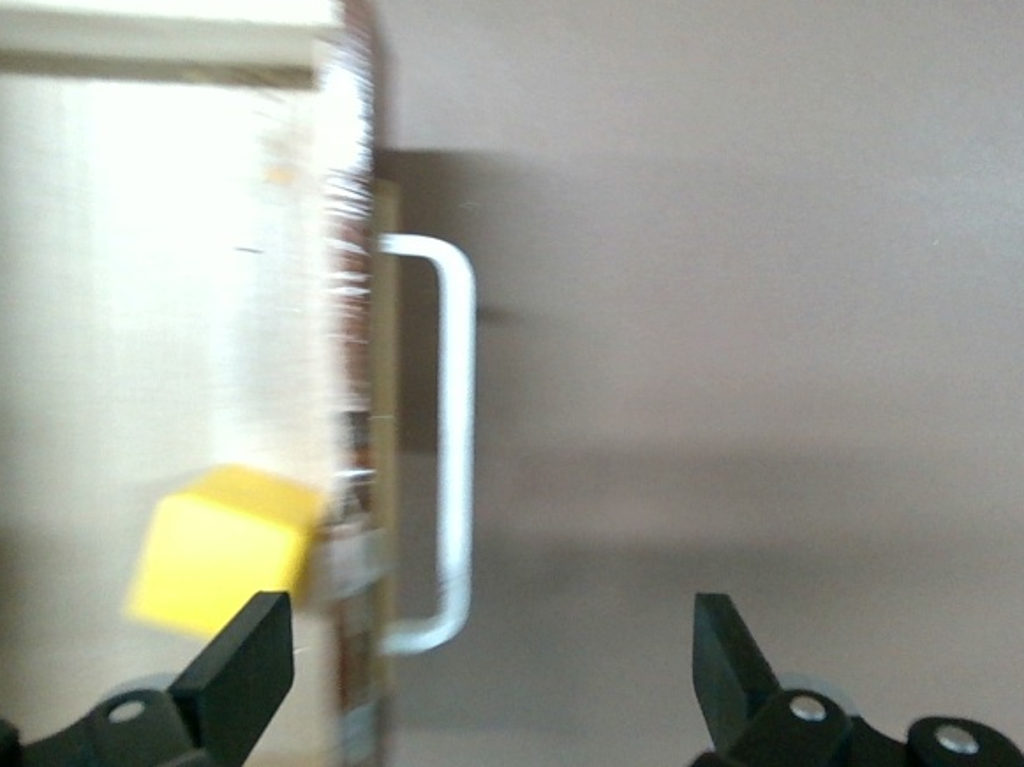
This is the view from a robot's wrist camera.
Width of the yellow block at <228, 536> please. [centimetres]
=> 5.9 cm
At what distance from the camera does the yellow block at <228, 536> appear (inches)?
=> 9.8 in
